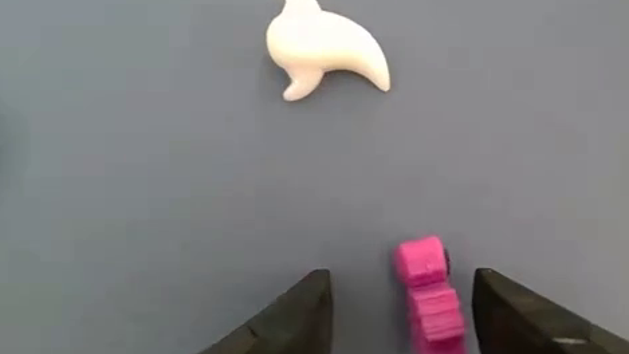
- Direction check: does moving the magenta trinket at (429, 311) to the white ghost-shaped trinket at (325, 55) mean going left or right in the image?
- Left
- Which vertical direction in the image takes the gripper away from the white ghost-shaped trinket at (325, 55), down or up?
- Down
